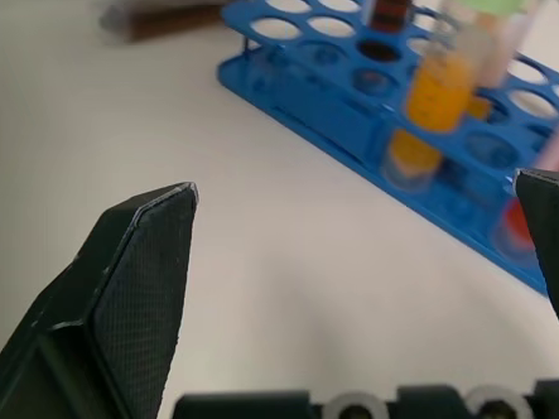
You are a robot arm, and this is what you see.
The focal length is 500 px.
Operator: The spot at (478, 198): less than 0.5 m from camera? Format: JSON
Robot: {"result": true}
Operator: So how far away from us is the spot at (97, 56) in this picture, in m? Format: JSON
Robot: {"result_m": 0.307}
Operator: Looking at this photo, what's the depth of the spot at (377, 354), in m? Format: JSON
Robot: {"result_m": 0.201}
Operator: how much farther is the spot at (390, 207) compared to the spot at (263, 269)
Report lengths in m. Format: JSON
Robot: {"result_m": 0.038}
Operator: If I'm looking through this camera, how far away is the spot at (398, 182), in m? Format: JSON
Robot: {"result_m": 0.261}
